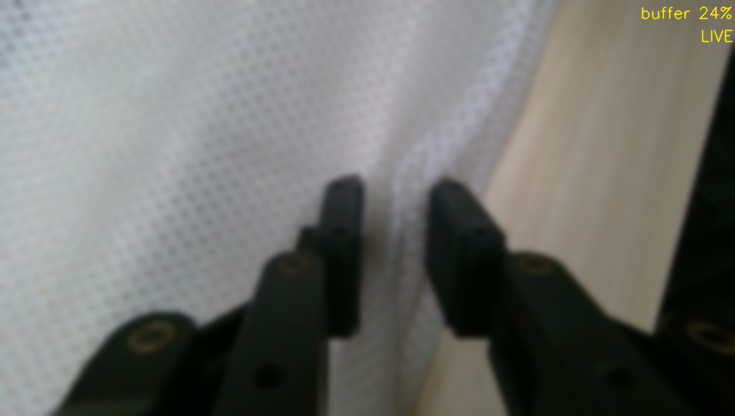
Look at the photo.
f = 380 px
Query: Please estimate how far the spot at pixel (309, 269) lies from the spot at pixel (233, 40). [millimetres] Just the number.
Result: 83
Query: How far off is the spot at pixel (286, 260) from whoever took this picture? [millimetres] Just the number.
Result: 72
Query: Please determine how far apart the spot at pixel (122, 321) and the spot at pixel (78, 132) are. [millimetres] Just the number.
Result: 60
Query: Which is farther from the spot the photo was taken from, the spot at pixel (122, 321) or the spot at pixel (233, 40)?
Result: spot at pixel (233, 40)
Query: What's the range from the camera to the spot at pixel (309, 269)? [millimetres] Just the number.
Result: 69
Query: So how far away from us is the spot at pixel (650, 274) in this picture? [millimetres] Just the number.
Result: 121
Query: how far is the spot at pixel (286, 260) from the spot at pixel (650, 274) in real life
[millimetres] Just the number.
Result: 118
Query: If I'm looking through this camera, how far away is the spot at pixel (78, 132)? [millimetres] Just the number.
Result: 113
